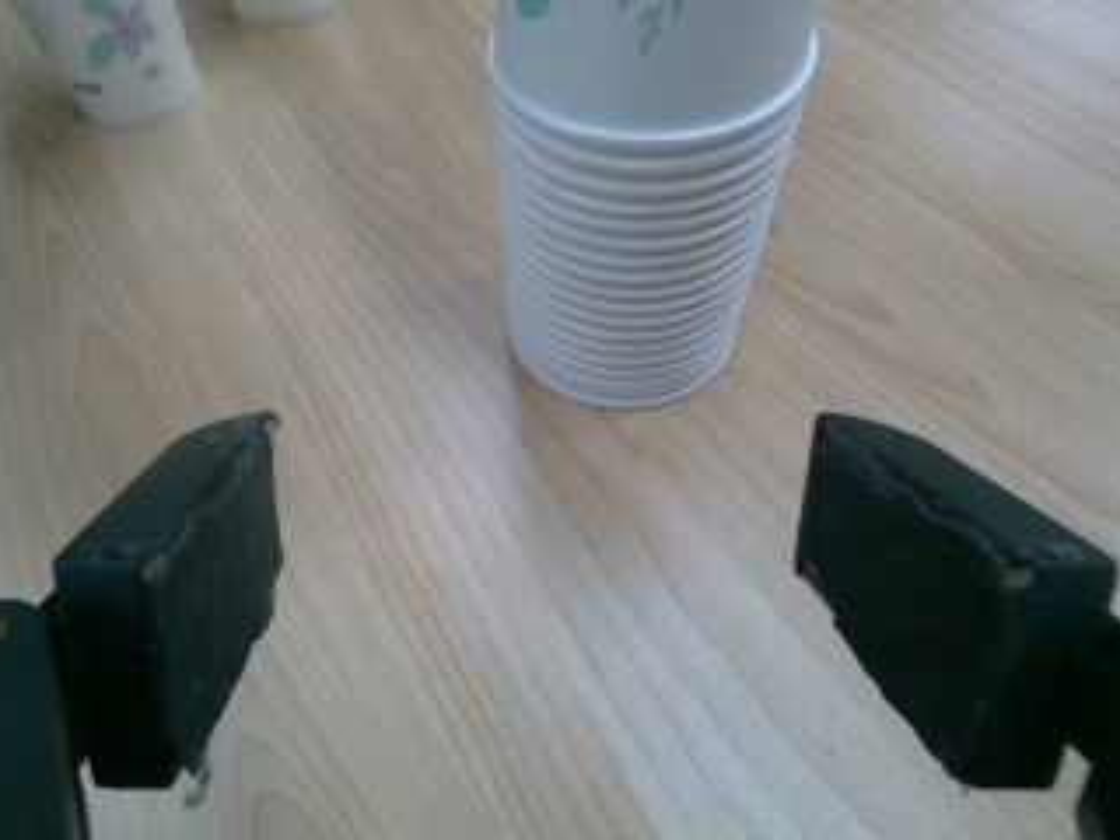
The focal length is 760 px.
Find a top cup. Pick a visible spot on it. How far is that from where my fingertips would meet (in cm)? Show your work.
Where the fingertips would meet: pixel (537, 463), depth ≈ 11.2 cm
Top cup: pixel (635, 68), depth ≈ 14.1 cm
Ahead = object depth − fingertip depth = 14.1 − 11.2 = 2.9 cm
Right of the fingertips ≈ 2.1 cm
Down from the fingertips ≈ -7.2 cm
Straight-line distance = √(ahead² + right² + down²) = √(2.9² + 2.1² + (-7.2)²) = 8.0 cm
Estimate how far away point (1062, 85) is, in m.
0.295
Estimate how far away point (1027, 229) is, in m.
0.255
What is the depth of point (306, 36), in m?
0.362
